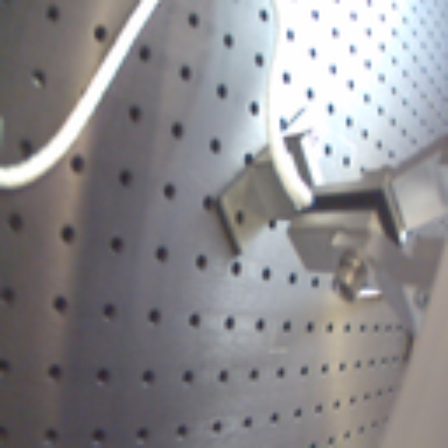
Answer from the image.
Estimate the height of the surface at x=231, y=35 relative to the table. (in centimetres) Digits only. 0.0
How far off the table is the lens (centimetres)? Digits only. 17.0
